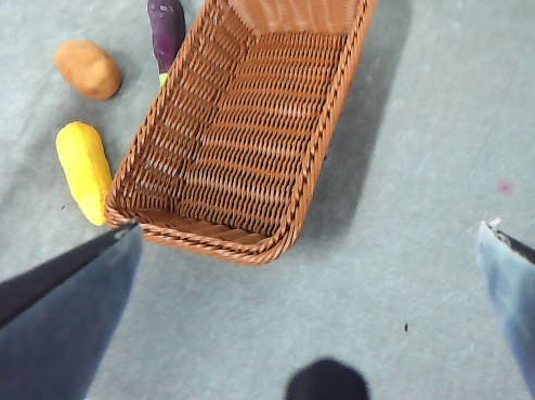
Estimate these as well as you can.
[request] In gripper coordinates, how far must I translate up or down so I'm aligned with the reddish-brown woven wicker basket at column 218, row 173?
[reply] Down 4.9 in
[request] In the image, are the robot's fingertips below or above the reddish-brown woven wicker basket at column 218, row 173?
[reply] Below
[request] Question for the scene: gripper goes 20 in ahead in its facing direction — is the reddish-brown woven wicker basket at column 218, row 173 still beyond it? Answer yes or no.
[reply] No
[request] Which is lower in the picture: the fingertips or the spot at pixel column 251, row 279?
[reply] The spot at pixel column 251, row 279
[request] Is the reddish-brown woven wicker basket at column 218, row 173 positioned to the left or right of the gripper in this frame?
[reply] Left
